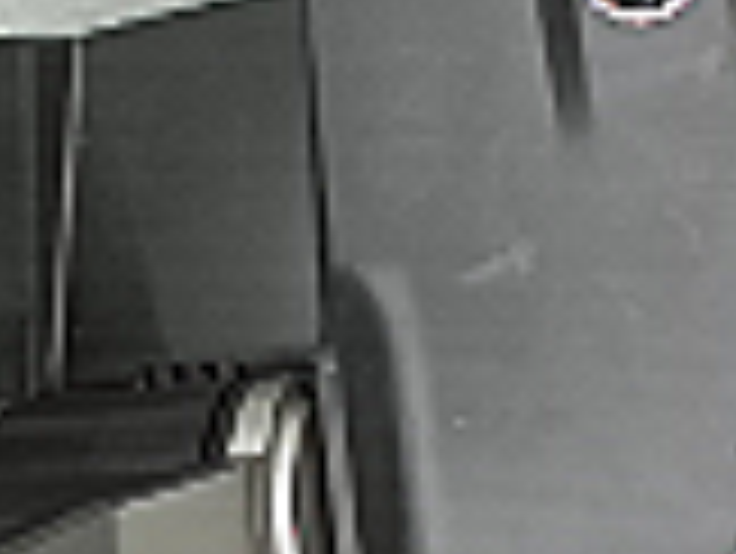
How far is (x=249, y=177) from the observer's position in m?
0.490

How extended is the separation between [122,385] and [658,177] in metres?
0.297

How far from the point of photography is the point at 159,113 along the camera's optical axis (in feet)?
1.682

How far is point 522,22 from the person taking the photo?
0.416 meters

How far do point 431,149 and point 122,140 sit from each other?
8.37 inches

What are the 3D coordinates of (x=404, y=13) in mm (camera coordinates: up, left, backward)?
(140, -19, -432)

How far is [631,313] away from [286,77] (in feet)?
0.798

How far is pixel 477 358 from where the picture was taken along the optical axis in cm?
40.4

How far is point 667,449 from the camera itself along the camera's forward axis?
0.383 meters

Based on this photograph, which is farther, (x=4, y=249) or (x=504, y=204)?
(x=4, y=249)

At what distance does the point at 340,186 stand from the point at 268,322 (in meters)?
0.092

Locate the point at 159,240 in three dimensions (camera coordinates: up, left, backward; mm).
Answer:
(22, 128, -495)

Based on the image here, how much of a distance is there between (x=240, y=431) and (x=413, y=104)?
19.1 centimetres

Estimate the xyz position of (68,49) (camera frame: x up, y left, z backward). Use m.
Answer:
(0.154, 0.202, -0.532)

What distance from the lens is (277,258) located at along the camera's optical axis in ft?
1.555

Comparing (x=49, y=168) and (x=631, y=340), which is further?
(x=49, y=168)

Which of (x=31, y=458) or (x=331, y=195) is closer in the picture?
(x=31, y=458)

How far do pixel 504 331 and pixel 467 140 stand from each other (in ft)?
0.319

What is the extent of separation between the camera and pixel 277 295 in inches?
18.46

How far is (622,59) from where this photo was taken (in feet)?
1.306

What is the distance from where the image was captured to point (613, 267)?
0.396 meters
